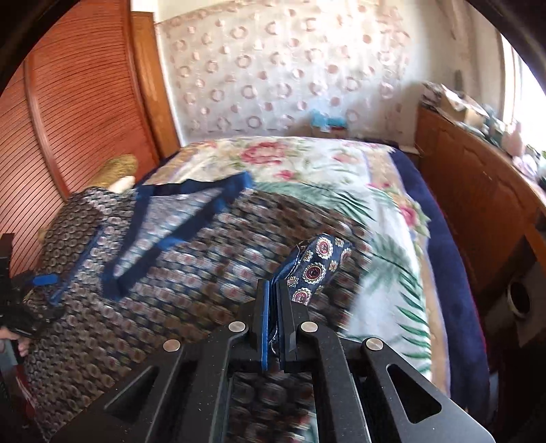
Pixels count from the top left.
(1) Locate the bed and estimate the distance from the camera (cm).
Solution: (341, 177), 83.8 cm
